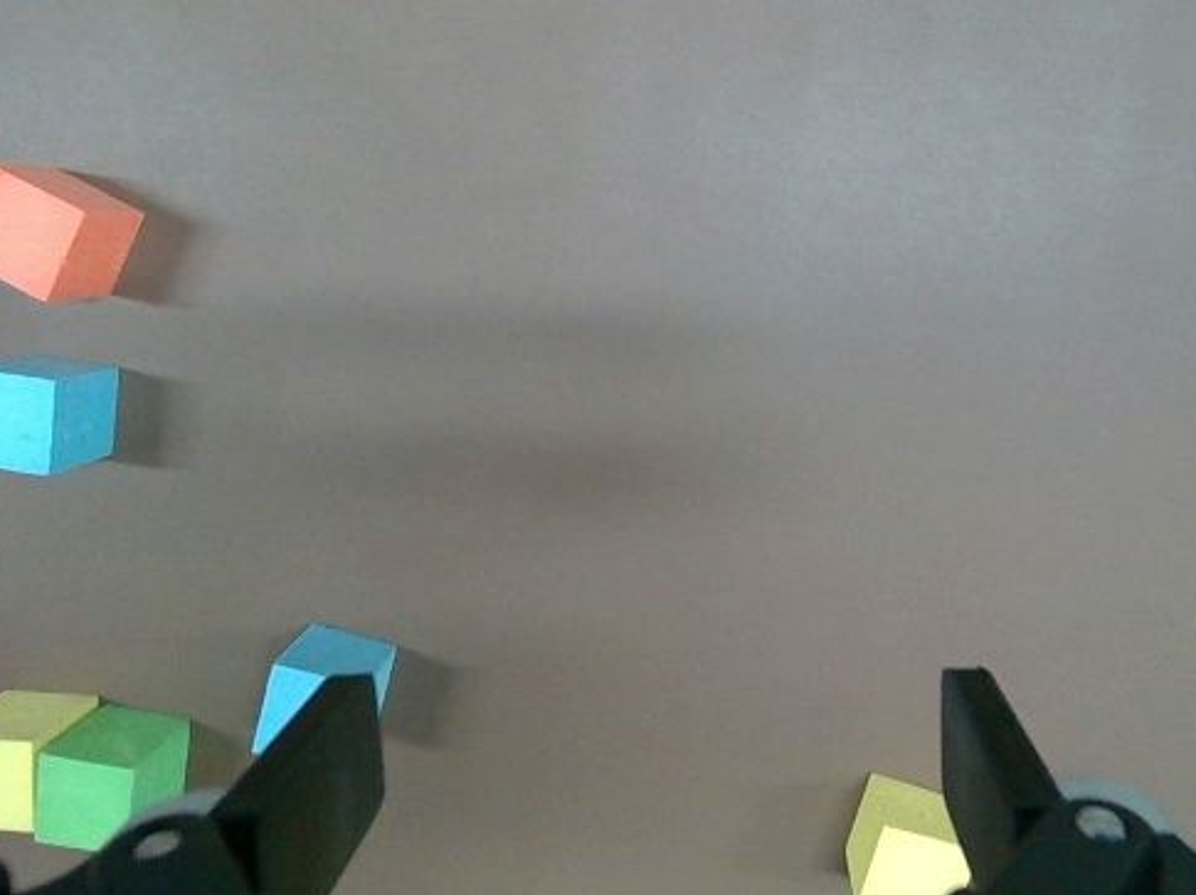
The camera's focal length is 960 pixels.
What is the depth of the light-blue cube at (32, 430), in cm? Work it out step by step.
Physical size ≈ 7.1 cm
Opposite edges: (30, 474), (37, 358)
Size in the image = √((37 − 30)² + (474 − 358)²) = 116 px
Distance from the camera = focal length × physical size ÷ size in the image = 960 × 7.1 ÷ 116 = 58.8 cm
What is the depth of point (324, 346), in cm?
61.2
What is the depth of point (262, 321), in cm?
61.1
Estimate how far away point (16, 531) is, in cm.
63.0
